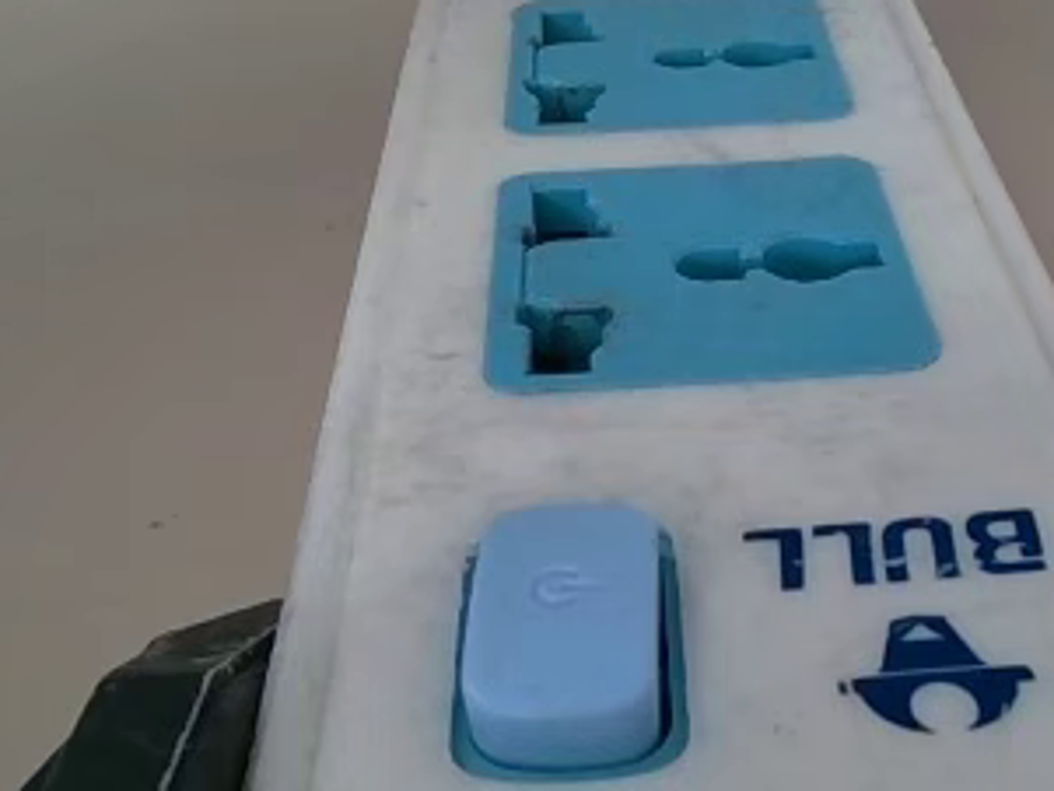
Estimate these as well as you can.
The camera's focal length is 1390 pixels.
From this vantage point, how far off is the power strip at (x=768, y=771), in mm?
72 mm
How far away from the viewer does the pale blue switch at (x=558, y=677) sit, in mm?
73 mm
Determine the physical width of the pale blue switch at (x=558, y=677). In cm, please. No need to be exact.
1 cm
